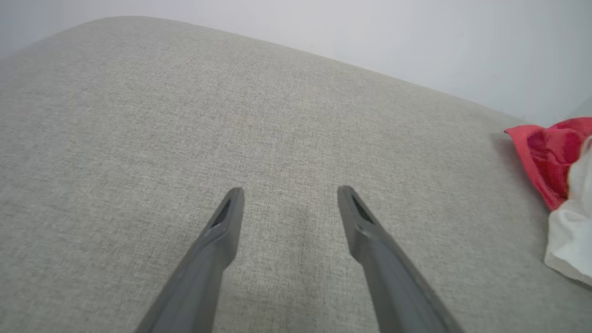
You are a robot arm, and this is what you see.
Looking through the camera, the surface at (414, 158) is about 8.1 in away.
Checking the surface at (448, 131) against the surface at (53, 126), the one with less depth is the surface at (53, 126).
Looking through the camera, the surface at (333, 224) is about 5.8 in away.
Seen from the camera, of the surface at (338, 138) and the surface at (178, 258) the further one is the surface at (338, 138).
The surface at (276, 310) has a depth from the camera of 4.6 in.
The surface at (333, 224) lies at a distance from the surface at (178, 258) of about 3.5 in.
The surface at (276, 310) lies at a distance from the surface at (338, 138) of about 5.4 in.
